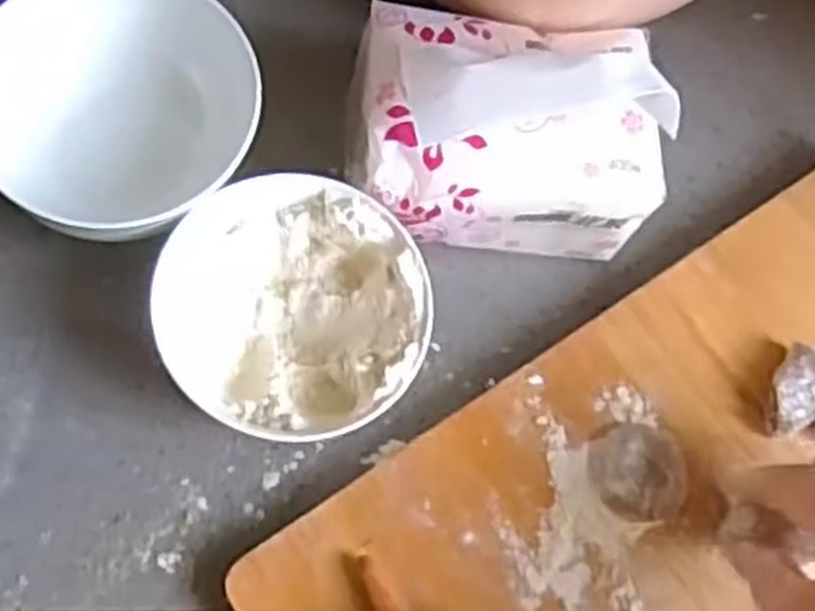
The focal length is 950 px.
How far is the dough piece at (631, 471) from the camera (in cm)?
40.1
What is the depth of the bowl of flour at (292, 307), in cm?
41.8
